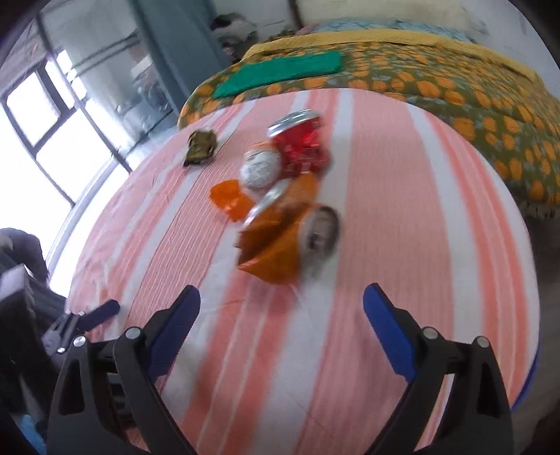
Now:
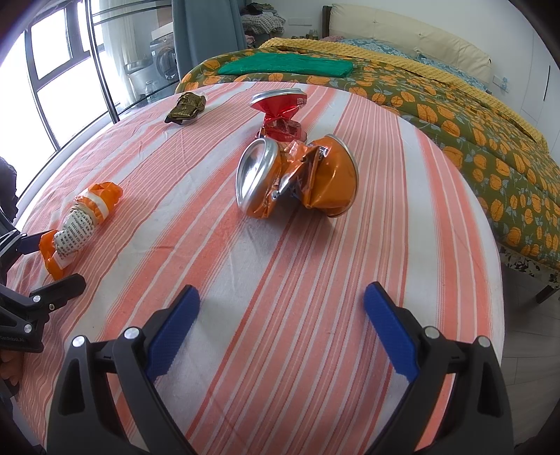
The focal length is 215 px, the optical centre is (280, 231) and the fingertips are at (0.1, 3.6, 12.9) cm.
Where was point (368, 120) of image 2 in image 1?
[378, 116]
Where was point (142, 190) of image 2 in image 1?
[189, 246]
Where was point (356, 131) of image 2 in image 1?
[372, 134]
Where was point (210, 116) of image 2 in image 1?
[227, 149]
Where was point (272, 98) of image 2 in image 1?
[291, 129]
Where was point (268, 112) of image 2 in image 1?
[291, 143]
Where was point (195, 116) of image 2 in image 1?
[212, 153]
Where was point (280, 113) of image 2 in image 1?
[301, 144]
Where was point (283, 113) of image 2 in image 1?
[304, 143]
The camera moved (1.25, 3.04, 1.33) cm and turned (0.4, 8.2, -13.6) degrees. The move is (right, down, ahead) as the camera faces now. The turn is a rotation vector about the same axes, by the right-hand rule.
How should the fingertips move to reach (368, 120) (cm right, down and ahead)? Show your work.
In image 1: (378, 116)
Lens distortion: too large to triangulate
Estimated depth ≈ 25.3 cm
Right of the camera ≈ 12.2 cm
Down from the camera ≈ -15.5 cm
From the fingertips = (right, down, depth) - fingertips = (12.2, -15.5, 25.3) - (0.1, 3.6, 12.9) = (12.1, -19.1, 12.4) cm
Would closing now pinch that exact spot? no
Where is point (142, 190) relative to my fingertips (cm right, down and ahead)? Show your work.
In image 1: (189, 246)
Lens distortion: too large to triangulate
Estimated depth ≈ 17.4 cm
Right of the camera ≈ -13.3 cm
Down from the camera ≈ -4.0 cm
From the fingertips = (right, down, depth) - fingertips = (-13.3, -4.0, 17.4) - (0.1, 3.6, 12.9) = (-13.4, -7.6, 4.5) cm
Would closing now pinch that exact spot? no
